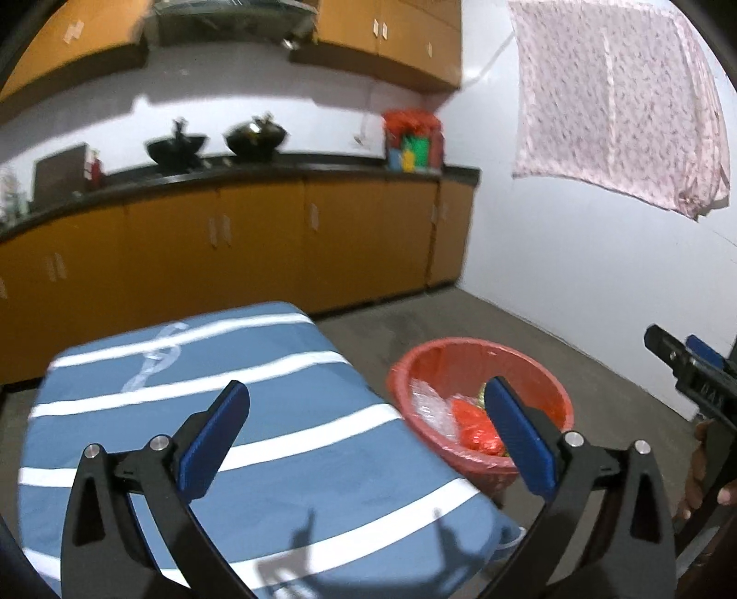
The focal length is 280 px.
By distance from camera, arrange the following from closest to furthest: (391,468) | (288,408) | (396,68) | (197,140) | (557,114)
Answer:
(391,468) < (288,408) < (197,140) < (557,114) < (396,68)

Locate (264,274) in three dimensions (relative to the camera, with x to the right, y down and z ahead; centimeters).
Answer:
(-44.2, -10.8, 114.7)

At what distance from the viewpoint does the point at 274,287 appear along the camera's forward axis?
120.0cm

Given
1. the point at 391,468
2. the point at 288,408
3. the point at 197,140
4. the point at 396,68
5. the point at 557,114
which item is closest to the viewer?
the point at 391,468

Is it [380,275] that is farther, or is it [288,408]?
[380,275]

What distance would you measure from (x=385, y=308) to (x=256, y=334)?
1.209 metres

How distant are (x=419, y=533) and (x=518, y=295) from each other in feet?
5.516

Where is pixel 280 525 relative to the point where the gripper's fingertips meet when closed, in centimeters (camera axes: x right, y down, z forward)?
(-7.7, 16.3, 5.1)

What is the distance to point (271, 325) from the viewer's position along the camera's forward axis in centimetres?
47.5

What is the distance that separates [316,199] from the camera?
1146mm

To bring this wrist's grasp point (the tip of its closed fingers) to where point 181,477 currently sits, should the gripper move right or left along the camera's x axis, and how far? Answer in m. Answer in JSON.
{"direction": "left", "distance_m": 0.050}

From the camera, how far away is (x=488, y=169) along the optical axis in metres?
1.564

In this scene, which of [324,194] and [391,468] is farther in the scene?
[324,194]

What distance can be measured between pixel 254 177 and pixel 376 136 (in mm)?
1137

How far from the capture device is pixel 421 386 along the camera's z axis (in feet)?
1.420

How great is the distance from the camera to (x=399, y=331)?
1.428m

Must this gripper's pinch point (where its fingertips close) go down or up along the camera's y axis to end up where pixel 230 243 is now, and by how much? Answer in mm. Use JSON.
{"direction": "up", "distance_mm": 258}

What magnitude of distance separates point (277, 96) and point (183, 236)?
1040mm

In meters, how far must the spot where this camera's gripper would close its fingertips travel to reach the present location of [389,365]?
1.077

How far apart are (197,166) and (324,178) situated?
1.996 feet

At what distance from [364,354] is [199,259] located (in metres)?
0.803

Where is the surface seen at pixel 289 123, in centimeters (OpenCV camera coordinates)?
(-46.6, -104.0, 139.9)

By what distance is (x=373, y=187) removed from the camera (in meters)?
1.277

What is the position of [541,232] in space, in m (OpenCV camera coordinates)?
(0.994, -0.386, 1.377)

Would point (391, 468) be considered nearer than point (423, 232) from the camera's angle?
Yes

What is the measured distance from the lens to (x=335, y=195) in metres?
1.188

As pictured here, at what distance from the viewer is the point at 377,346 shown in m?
1.299
